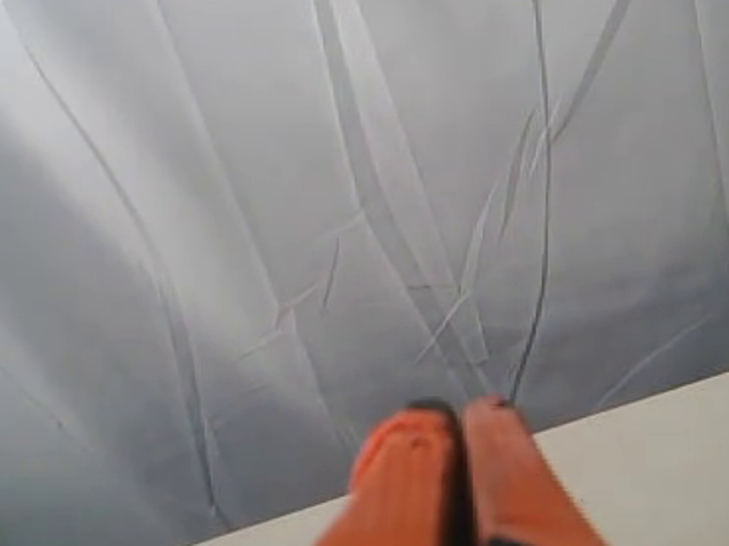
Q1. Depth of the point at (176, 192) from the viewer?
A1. 80.1 cm

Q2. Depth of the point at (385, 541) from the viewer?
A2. 8.5 cm

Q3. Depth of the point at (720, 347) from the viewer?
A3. 92.1 cm

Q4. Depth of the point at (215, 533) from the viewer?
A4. 92.0 cm

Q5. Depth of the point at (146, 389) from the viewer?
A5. 86.1 cm

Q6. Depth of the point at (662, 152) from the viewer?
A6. 83.1 cm

